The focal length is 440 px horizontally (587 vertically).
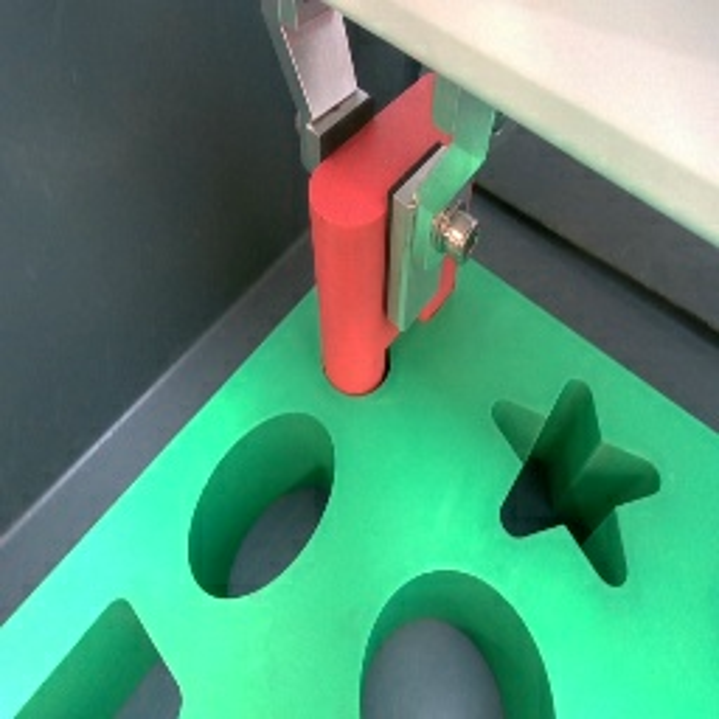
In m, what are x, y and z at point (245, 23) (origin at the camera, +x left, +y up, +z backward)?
(0.051, 0.121, -0.210)

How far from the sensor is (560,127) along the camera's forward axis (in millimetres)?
70

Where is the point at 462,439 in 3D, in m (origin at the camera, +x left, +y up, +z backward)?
(-0.039, -0.021, -0.155)

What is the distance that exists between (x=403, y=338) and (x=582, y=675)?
101 mm

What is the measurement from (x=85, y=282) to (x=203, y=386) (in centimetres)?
6.5

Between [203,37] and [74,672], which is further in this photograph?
[203,37]

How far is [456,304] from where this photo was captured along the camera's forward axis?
0.600ft

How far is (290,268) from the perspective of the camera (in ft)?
0.865

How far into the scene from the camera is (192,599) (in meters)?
0.133

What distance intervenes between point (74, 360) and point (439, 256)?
0.171 meters

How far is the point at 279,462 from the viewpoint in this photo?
7.05 inches

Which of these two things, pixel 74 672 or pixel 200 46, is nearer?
pixel 74 672

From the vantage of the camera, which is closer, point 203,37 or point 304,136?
point 304,136

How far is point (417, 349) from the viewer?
0.173 metres

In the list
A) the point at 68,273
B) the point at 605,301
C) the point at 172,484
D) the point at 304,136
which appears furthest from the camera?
the point at 605,301

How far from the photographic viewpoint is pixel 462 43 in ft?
0.250

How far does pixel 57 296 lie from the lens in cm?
18.5

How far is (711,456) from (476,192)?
18.6cm

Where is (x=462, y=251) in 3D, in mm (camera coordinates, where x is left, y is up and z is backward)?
(-27, 20, -106)

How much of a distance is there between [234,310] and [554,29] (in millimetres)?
209

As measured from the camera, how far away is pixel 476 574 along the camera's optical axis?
134mm

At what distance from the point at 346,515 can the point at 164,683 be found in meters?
0.091

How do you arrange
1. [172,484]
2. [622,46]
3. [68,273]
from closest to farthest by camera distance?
1. [622,46]
2. [172,484]
3. [68,273]
